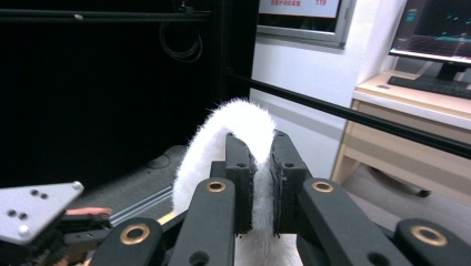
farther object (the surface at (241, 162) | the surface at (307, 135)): the surface at (307, 135)
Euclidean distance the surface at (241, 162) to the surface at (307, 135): 1.51 m
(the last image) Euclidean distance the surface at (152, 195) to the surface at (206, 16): 1.13 m
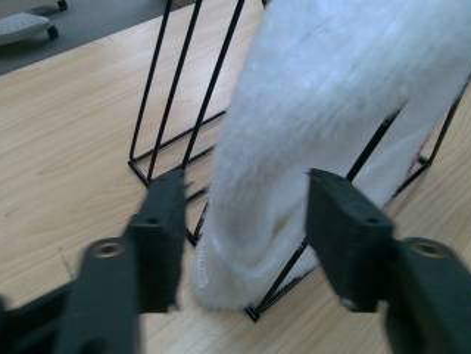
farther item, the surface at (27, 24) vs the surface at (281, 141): the surface at (27, 24)
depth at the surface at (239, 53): 0.38 m
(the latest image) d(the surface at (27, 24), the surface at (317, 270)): 1.81 m
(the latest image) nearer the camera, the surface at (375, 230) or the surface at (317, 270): the surface at (375, 230)
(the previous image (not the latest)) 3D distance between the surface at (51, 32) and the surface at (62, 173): 0.73 m
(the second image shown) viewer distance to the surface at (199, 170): 0.27 m
